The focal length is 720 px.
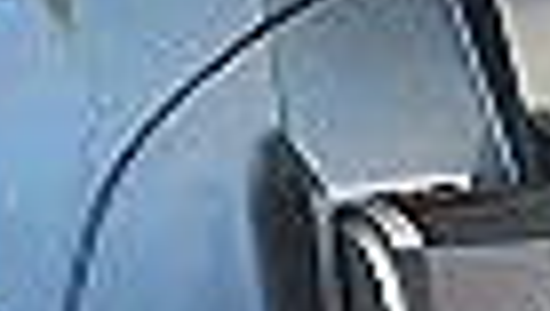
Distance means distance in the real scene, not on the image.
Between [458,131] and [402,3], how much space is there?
112mm

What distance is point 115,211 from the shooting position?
1.356ft

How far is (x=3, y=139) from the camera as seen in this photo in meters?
0.404

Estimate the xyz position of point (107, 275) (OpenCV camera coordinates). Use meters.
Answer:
(-0.094, 0.067, 0.402)

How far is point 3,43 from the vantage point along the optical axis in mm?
418

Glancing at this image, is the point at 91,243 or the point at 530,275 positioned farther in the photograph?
the point at 91,243

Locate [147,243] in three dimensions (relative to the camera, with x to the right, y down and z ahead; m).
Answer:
(-0.073, 0.051, 0.413)

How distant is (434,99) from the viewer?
541 mm

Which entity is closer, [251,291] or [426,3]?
[251,291]

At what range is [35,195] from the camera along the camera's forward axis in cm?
40.1

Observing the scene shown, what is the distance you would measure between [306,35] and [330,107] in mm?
57

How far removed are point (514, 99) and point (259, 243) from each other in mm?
239

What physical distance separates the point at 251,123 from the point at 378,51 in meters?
0.139

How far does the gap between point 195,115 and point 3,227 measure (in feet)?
0.422

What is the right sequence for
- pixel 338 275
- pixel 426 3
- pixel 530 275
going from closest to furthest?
pixel 530 275 < pixel 338 275 < pixel 426 3

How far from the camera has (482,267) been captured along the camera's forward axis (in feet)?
1.033

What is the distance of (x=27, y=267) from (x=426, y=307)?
0.213 metres

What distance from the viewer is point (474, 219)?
392mm

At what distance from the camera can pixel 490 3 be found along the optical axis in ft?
1.827

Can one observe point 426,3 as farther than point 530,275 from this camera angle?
Yes

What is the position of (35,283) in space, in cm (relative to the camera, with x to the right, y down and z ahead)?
(-12.9, 6.9, 38.8)

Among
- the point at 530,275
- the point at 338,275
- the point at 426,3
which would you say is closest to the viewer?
the point at 530,275

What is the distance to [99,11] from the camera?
0.444 m
